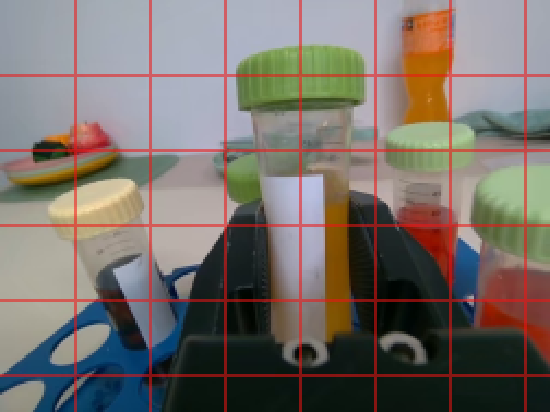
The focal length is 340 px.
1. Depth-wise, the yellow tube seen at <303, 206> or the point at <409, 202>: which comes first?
The closer one is the yellow tube seen at <303, 206>.
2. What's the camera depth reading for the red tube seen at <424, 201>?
That's 147 mm.
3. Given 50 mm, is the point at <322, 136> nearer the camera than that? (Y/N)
N.
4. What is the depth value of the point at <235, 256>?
It's roughly 72 mm from the lens.
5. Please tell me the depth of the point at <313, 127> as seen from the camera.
83 mm from the camera.
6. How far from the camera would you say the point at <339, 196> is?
90 mm or so.
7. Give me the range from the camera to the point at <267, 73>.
I'd say 77 mm.
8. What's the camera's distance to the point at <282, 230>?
Approximately 89 mm.
